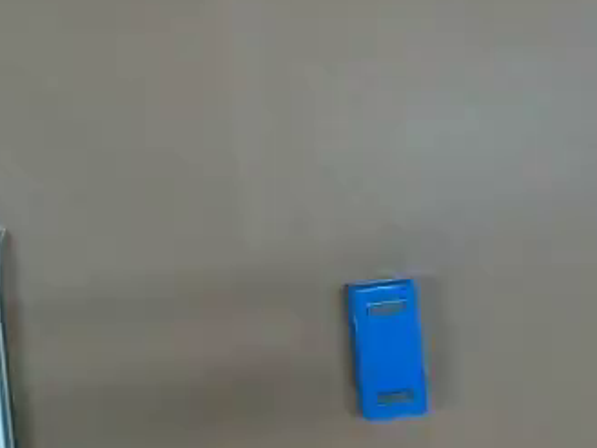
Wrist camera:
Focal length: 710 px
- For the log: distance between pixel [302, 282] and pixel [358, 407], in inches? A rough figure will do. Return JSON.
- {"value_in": 5}
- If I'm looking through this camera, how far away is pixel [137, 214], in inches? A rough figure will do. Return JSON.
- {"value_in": 23}
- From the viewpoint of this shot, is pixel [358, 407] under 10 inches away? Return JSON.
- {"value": false}
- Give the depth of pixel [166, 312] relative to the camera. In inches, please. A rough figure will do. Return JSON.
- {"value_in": 23}
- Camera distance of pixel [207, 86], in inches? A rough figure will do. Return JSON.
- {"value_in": 23}
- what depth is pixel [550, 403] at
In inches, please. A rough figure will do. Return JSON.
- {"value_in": 22}
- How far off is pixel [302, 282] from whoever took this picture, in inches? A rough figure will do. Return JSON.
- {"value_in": 23}
